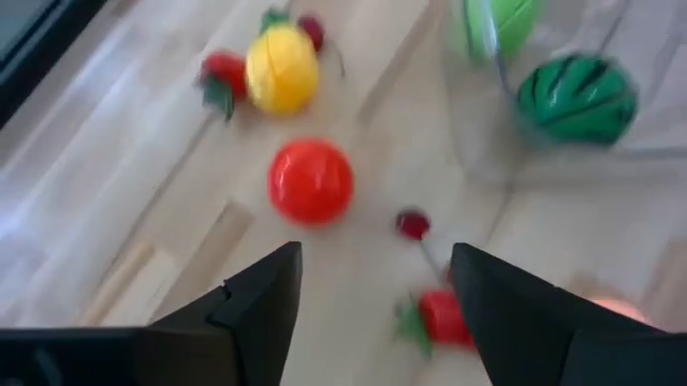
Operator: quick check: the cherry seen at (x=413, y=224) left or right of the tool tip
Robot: right
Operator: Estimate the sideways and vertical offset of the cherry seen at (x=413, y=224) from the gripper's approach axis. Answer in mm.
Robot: right: 32 mm, then down: 35 mm
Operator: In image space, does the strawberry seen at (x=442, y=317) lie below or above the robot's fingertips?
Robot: below
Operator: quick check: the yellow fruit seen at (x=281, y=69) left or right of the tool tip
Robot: left
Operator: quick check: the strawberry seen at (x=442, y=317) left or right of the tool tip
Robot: right
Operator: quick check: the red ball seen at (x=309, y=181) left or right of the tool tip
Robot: left
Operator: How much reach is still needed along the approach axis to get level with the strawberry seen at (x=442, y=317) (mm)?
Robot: ~70 mm
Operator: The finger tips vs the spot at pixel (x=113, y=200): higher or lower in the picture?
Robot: lower
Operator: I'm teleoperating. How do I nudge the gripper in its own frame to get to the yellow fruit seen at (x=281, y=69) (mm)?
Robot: left: 50 mm, then up: 56 mm, then forward: 131 mm
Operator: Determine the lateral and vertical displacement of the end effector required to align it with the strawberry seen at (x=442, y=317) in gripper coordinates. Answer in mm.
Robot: right: 46 mm, then down: 80 mm
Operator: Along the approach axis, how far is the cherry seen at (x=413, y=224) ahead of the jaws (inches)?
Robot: ~4.0 in
